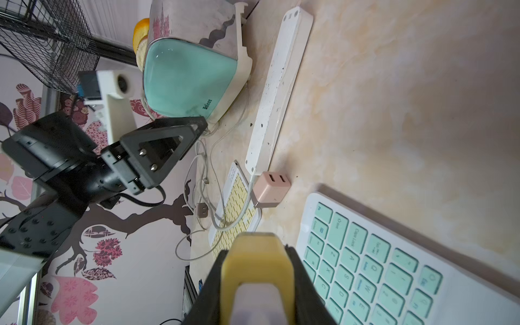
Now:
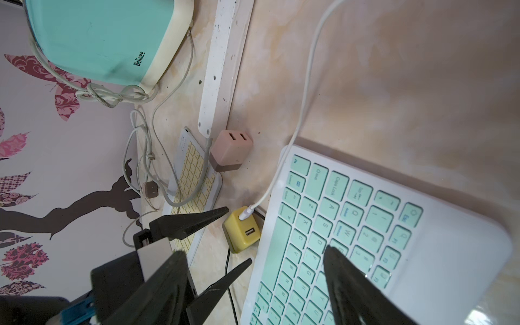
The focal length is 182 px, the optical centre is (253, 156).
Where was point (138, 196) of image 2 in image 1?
[191, 213]
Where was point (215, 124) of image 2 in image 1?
[259, 164]
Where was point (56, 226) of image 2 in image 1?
[131, 228]
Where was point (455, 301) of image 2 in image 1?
out of view
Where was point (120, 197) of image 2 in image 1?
[178, 212]
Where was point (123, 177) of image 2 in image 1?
[182, 195]
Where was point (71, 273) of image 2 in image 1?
[134, 271]
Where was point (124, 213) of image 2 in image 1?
[179, 226]
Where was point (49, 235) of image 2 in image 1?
[126, 234]
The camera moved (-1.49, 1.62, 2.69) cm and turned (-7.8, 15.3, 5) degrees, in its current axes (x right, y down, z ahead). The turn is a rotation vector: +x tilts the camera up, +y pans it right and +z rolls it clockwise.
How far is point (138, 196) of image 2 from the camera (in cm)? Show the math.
Same point in image 1: (191, 213)
Lens distortion: small
Without the rotation = (191, 213) rotated by (7.8, -15.3, -5) degrees = (139, 200)
Parallax in y = 200 − 196 = 4 px, too small to triangulate
Depth ≈ 68.3 cm
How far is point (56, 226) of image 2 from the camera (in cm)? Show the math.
Same point in image 1: (131, 228)
Lens distortion: small
Without the rotation = (131, 228) rotated by (7.8, -15.3, -5) degrees = (61, 229)
Parallax in x = 61 − 56 = 5 px, too small to triangulate
Depth ≈ 53.0 cm
